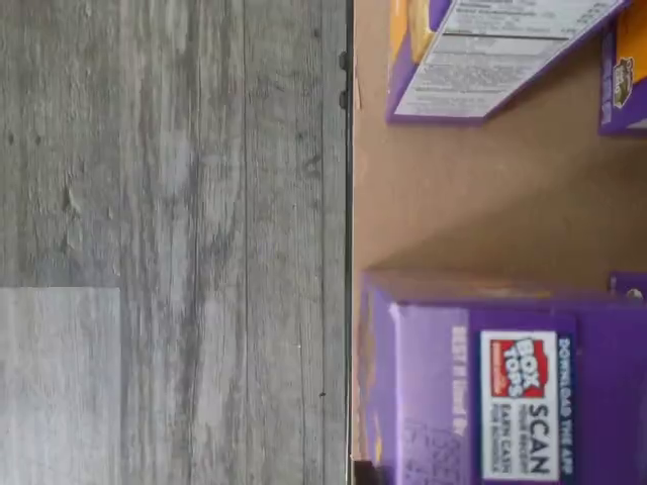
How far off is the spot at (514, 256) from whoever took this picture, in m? 0.306 m
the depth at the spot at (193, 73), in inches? 14.6 in
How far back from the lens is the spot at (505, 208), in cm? 30.5 cm
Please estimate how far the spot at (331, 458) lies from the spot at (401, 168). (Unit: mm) 187 mm
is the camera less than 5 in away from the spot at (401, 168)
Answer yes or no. no
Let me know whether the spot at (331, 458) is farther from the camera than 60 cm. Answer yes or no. no
